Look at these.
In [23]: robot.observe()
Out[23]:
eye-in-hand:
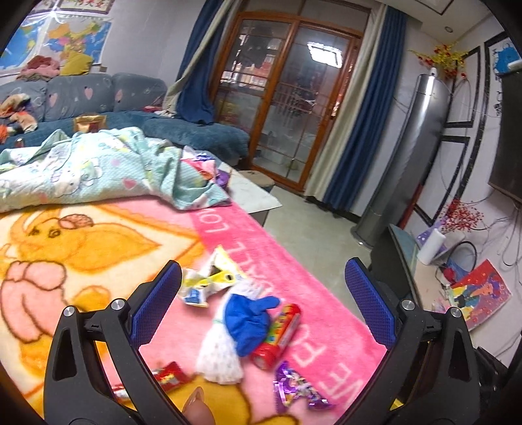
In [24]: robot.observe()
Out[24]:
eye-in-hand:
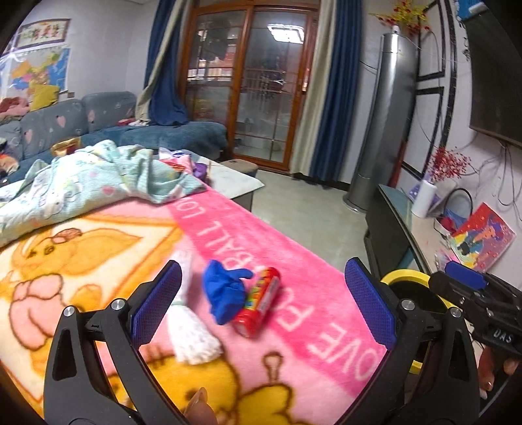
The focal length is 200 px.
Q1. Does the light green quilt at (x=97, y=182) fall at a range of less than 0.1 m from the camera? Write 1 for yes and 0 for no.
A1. 0

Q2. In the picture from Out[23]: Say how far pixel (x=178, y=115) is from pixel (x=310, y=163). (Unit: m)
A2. 1.66

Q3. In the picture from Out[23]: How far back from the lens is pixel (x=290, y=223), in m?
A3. 1.71

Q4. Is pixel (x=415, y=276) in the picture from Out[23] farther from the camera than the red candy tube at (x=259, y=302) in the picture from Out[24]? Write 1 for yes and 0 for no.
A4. 1

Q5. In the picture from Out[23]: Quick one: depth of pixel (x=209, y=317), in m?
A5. 0.22

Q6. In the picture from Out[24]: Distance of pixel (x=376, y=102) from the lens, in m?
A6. 1.40

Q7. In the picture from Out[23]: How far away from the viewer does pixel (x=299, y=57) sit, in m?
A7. 1.94

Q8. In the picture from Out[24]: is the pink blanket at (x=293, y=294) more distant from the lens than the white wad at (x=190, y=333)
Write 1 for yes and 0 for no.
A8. 1

